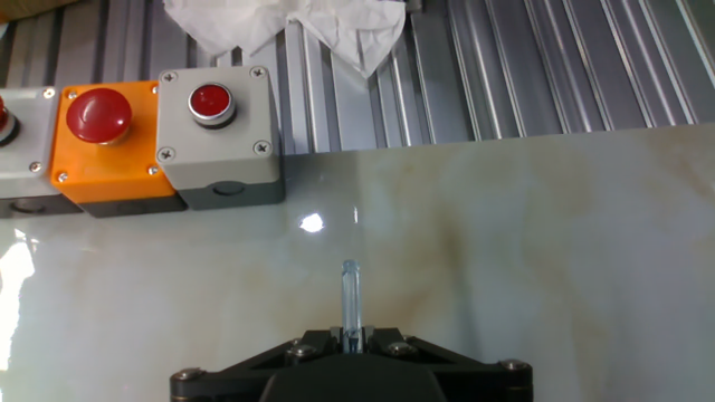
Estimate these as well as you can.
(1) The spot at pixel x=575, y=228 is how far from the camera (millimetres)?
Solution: It's roughly 408 mm from the lens.
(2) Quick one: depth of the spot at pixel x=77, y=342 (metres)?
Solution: I'd say 0.356 m.
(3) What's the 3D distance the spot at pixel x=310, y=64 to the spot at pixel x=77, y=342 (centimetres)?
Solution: They're about 28.8 cm apart.
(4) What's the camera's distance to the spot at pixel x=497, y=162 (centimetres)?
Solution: Approximately 42.7 cm.
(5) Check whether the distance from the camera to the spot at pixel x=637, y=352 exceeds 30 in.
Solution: No
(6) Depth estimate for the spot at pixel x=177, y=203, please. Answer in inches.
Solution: Around 15.0 in.
